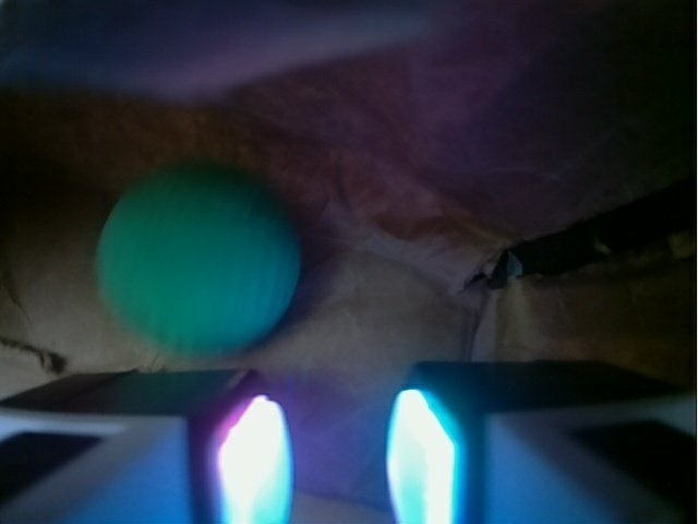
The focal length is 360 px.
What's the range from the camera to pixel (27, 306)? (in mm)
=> about 86 millimeters
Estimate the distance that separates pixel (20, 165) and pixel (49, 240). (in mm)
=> about 25 millimeters
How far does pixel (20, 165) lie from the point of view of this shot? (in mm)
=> about 93 millimeters
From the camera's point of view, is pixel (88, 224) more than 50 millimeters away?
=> yes
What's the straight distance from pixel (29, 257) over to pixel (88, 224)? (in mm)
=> about 18 millimeters
